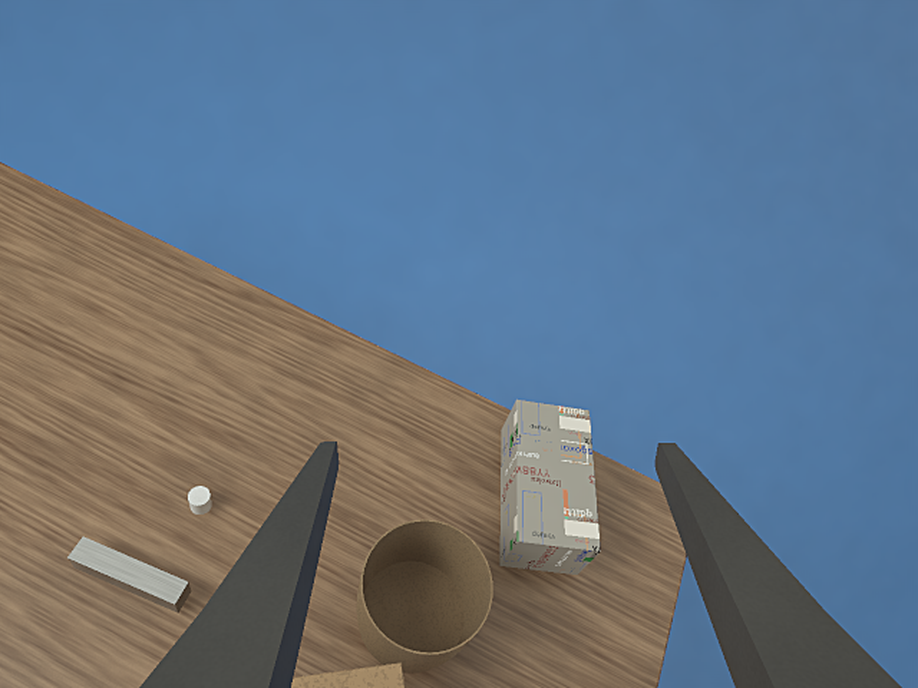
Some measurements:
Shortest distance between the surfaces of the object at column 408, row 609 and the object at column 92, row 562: 12 cm
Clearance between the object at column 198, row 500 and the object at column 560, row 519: 23 cm
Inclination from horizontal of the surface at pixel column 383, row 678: 0°
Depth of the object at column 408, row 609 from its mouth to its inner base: 7 cm
